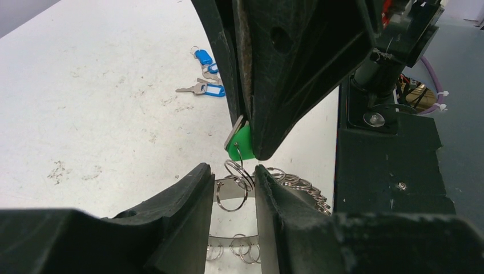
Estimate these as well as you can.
Operator: With a dark bar growing down from the image's top, would the green tag at (x=241, y=138) stay uncovered longer than the small silver key at (x=198, y=88)?
Robot: yes
Operator: Seen from the camera, to align the gripper with the small silver key at (x=198, y=88), should I move the small silver key at (x=198, y=88) right or left?
Robot: right
